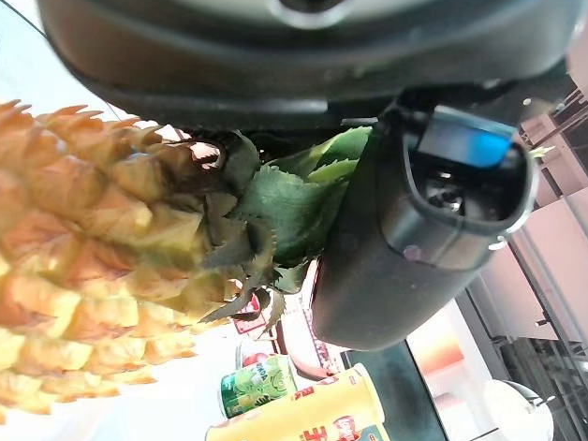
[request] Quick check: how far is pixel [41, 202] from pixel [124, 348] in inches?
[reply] roughly 1.9 inches
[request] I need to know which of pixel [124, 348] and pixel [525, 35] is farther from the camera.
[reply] pixel [124, 348]
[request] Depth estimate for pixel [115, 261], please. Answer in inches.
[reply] roughly 3.1 inches
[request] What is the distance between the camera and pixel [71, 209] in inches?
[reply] roughly 3.0 inches
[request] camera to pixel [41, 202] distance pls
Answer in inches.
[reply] roughly 3.0 inches
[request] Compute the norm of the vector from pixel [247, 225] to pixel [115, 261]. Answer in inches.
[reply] roughly 1.4 inches
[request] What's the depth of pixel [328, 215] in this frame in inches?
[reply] roughly 3.5 inches
